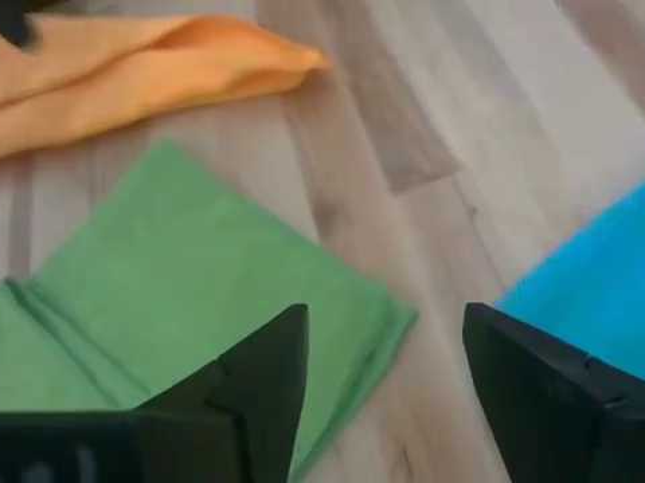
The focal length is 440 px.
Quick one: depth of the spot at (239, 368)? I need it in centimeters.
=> ~7.0 cm
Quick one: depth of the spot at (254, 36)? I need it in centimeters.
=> ~27.7 cm
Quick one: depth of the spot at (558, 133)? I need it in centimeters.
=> ~21.5 cm
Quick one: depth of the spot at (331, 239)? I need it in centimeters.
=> ~22.6 cm
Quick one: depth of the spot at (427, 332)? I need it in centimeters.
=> ~19.5 cm
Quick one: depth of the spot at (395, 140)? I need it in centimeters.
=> ~23.8 cm
